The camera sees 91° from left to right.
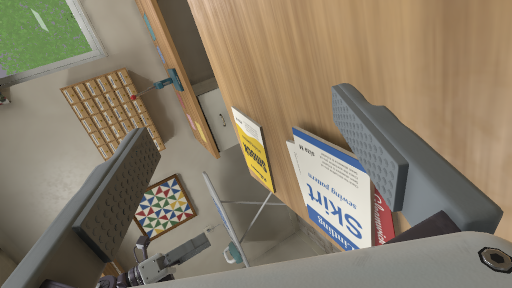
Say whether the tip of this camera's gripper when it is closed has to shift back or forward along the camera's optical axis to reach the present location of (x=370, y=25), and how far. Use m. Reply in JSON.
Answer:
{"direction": "forward", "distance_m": 0.079}

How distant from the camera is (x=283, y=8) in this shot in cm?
31.8

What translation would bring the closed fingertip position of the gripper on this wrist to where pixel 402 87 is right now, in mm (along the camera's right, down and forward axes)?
(138, -38, 78)

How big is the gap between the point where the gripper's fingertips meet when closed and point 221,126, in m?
1.712

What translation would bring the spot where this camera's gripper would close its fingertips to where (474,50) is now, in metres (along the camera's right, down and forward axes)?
(0.153, -0.050, 0.021)

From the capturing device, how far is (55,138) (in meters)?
1.953

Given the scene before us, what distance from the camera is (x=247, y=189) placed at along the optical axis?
2.852m

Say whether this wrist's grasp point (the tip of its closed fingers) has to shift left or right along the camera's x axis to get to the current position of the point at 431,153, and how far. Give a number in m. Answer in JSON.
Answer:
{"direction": "right", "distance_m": 0.063}

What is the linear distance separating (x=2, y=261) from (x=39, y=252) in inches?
109.09

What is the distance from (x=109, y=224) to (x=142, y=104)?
6.920 ft

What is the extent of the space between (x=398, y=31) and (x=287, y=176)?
15.34 inches

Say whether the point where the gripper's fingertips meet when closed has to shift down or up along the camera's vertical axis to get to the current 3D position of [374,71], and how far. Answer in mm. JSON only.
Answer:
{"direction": "up", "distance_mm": 58}

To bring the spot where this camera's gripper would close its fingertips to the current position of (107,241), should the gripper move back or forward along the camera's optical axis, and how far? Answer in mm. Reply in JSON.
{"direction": "back", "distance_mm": 49}

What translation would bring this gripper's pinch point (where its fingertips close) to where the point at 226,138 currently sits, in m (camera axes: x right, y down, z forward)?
(-0.210, -0.029, 1.732)

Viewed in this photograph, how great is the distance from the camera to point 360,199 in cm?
32.5

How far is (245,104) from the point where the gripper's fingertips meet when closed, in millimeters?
450

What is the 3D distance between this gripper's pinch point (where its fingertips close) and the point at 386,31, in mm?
161

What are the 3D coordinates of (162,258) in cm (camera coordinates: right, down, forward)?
(-21.4, 26.2, 57.8)

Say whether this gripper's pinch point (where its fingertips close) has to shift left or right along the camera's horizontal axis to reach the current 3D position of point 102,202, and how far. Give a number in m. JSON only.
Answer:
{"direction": "left", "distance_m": 0.051}

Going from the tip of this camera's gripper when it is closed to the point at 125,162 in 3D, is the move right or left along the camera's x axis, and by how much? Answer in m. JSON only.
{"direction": "left", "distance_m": 0.052}
